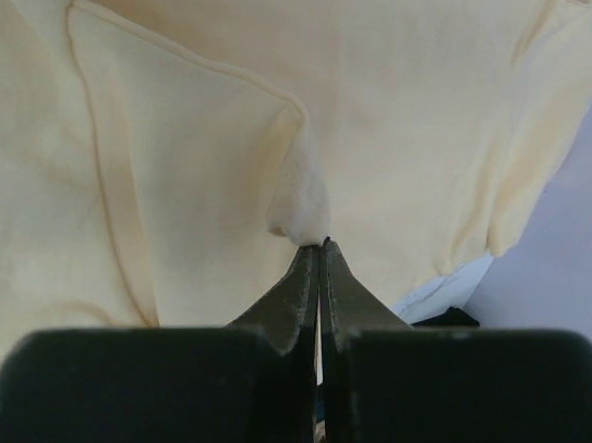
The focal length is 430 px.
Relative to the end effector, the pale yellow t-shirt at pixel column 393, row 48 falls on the right.
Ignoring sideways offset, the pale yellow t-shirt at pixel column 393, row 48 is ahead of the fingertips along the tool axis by 95 mm.
